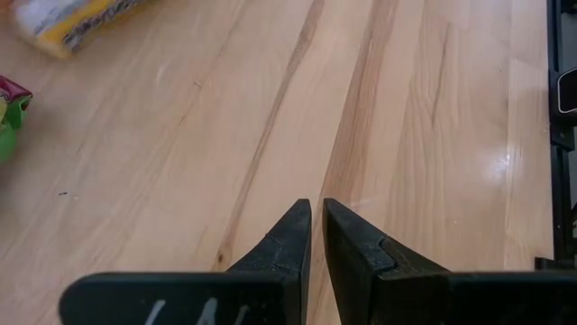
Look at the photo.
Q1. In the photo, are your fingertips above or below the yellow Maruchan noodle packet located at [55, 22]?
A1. below

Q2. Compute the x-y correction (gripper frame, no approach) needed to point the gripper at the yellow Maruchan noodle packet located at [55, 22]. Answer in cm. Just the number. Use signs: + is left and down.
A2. (14.3, -7.5)

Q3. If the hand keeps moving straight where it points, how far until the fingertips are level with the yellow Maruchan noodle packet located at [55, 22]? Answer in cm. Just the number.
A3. 8.3

